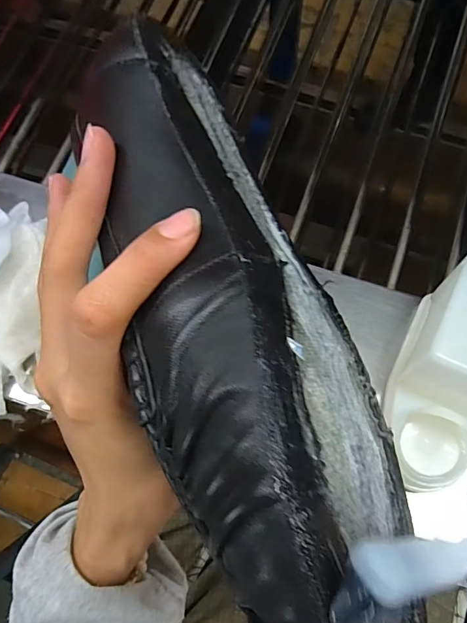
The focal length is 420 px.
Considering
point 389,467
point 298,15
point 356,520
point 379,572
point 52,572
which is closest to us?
point 379,572

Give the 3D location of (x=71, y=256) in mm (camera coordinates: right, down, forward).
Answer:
(-60, -18, 167)

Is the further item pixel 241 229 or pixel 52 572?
pixel 52 572

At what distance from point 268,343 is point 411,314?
36.2 cm

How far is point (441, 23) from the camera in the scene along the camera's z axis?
38.64 inches

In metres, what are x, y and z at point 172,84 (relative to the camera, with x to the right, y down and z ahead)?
(-0.023, -0.086, 0.189)

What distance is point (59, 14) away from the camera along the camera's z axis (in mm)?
795

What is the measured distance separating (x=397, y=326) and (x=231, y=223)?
330mm

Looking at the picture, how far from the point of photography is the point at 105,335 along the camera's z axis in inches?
5.54

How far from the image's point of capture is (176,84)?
0.624 ft

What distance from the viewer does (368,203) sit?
871 mm

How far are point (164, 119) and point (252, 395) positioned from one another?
4.57 inches

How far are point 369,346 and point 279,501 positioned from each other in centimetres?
35.2

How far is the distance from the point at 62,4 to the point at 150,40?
740 mm

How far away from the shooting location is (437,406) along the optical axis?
35.8 centimetres

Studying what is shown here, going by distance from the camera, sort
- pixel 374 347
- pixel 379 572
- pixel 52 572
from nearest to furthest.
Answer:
pixel 379 572 → pixel 52 572 → pixel 374 347

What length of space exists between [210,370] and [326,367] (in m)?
0.046

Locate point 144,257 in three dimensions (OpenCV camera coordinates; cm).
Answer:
(-2.7, -1.5, 13.9)

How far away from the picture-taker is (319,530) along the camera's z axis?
0.316 ft

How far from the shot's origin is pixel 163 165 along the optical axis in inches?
6.74

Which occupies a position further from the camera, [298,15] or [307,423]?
[298,15]

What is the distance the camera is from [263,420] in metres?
0.106

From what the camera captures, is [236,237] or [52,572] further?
[52,572]
